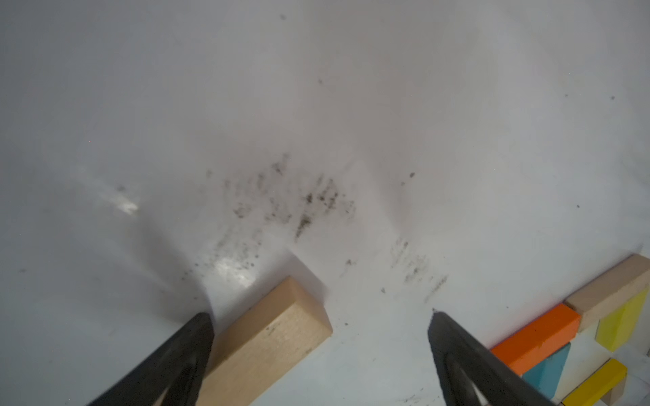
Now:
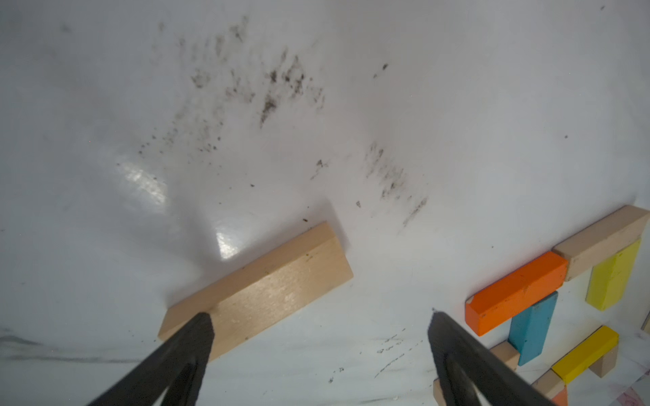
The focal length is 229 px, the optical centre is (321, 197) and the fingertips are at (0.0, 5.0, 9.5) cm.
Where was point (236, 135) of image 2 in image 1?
[272, 251]
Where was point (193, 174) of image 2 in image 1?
[230, 290]
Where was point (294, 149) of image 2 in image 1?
[325, 254]
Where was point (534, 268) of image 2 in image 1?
[547, 322]
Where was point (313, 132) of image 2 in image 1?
[344, 238]
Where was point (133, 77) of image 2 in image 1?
[180, 218]
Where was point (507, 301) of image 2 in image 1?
[522, 358]
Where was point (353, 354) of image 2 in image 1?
out of view
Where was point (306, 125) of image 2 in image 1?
[337, 233]
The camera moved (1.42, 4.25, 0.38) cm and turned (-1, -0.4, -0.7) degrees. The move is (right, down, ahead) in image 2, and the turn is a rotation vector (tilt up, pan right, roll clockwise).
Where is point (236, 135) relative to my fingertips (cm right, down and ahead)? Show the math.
Match in image 1: (272, 251)
Lens distortion: small
With the camera's turn undone = (272, 251) rotated by (1, 0.4, 0.7) degrees = (273, 246)
Disparity in y = 246 − 135 = 111 px
Pixels from centre = 246 − 197 = 49 px
Depth = (focal length × move down − pixels from centre × move ahead) ÷ disparity = (229 × 4.25 − 49 × 0.38) ÷ 111 = (973.25 − 18.62) ÷ 111 = 954.63 ÷ 111 = 8.6 cm
Right of the camera = (x − centre x) × depth ÷ focal length = (236 − 321) × 8.6 ÷ 229 = -3.2 cm
Down from the camera = (y − centre y) × depth ÷ focal length = (135 − 197) × 8.6 ÷ 229 = -2.3 cm
Offset = (right, down, depth) − fingertips = (-3.2, -2.3, 8.6) − (0.0, 5.0, 9.5) = (-3.2, -7.3, -0.9) cm
Between the fingers? no
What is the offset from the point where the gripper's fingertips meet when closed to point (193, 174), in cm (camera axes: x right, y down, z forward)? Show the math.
Match in image 1: (230, 290)
Lens distortion: small
With the camera's turn undone = (230, 290) rotated by (1, 0.4, 0.7) degrees = (231, 284)
Disparity in y = 284 − 174 = 110 px
Pixels from centre = 284 − 197 = 87 px
Depth = (focal length × move down − pixels from centre × move ahead) ÷ disparity = (229 × 4.25 − 87 × 0.38) ÷ 110 = (973.25 − 33.06) ÷ 110 = 940.19 ÷ 110 = 8.5 cm
Right of the camera = (x − centre x) × depth ÷ focal length = (193 − 321) × 8.5 ÷ 229 = -4.8 cm
Down from the camera = (y − centre y) × depth ÷ focal length = (174 − 197) × 8.5 ÷ 229 = -0.9 cm
Offset = (right, down, depth) − fingertips = (-4.8, -0.9, 8.5) − (0.0, 5.0, 9.5) = (-4.8, -5.9, -1.0) cm
Between the fingers? no
